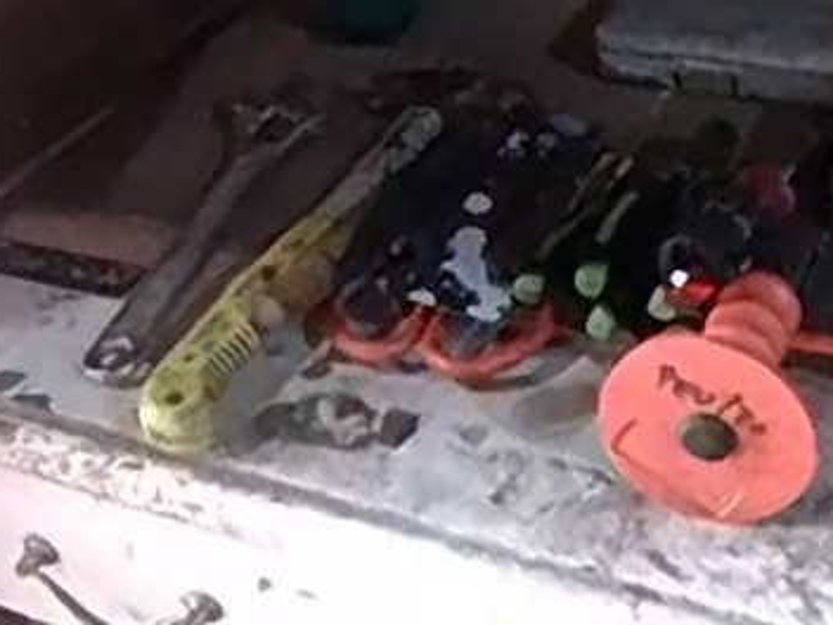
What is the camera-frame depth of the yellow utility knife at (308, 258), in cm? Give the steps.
Edge pixels: (414, 106), (152, 447)
Real size across the line of sight: about 20.0 cm
Size in the image = sqrt((414 - 152)^2 + (447 - 106)^2) = 430 px
Focal length: about 1350 px
Depth = focal length * real size / size in the image = 1350 * 20.0 / 430 = 62.8 cm
